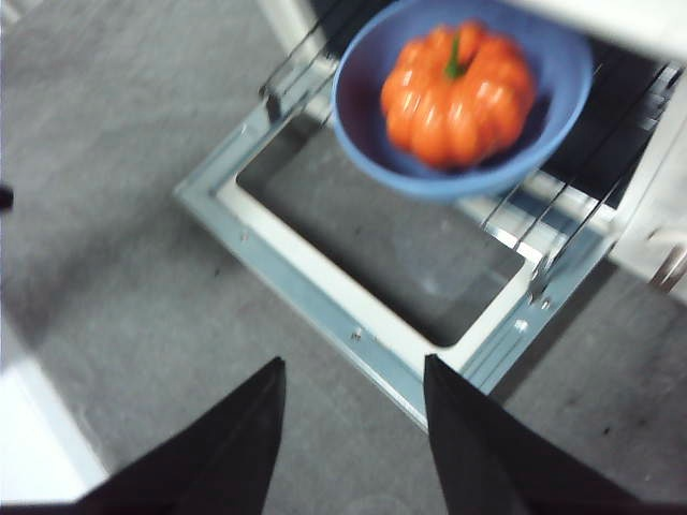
How far left or right should I steer the arm to line up with the pumpkin seen at (x=457, y=90)? Tell me briefly. -> 5.4 cm to the right, approximately.
fingertips to the pumpkin seen at (x=457, y=90), forward component along the approach axis only? Tell me briefly. -> Still 16.1 cm.
How far above or below the gripper's pointing line does the pumpkin seen at (x=457, y=90) sit in the in-hand camera? Tell me briefly. -> Go 6.1 cm up.
